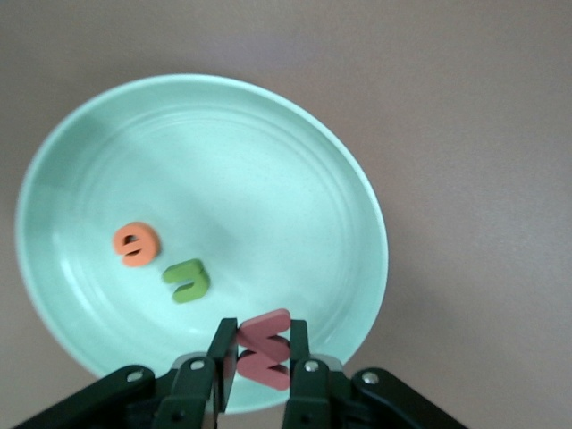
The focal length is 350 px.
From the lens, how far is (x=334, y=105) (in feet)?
0.609

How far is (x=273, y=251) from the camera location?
0.675ft

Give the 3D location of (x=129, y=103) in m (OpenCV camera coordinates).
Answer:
(-0.077, -0.054, 0.166)

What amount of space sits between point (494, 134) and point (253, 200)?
0.138m

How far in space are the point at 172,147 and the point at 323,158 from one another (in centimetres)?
8.1

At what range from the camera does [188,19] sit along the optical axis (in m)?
0.174

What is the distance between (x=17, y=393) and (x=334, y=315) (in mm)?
236

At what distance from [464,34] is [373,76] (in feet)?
0.162

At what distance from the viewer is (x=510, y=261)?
0.210m

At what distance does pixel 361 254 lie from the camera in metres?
0.192

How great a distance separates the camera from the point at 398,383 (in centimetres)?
10.7

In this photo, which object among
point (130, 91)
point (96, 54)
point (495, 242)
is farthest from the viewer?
point (495, 242)

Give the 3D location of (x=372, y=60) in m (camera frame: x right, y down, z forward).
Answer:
(0.044, -0.081, 0.179)

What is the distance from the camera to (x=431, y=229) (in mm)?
205

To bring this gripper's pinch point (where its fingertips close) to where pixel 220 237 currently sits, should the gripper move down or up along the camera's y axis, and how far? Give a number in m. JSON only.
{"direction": "up", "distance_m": 0.047}

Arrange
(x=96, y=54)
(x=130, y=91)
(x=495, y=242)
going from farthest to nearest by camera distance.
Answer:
(x=495, y=242) > (x=96, y=54) > (x=130, y=91)

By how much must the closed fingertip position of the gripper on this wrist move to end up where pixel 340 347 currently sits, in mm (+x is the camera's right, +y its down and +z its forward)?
(42, 18, 41)

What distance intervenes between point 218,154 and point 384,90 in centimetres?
9.5

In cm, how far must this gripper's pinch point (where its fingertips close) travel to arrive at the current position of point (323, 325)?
5.8

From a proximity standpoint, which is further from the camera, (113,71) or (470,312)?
(470,312)

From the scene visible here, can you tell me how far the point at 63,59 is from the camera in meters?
0.181

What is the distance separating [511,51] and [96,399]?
233 millimetres

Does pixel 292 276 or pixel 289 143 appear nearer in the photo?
pixel 289 143

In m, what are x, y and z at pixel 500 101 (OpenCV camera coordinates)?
(0.113, -0.061, 0.184)

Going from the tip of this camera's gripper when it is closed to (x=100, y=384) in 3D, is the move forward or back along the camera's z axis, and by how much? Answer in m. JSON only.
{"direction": "back", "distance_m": 0.056}

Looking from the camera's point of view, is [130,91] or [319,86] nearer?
[130,91]

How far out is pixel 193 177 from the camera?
7.61 inches
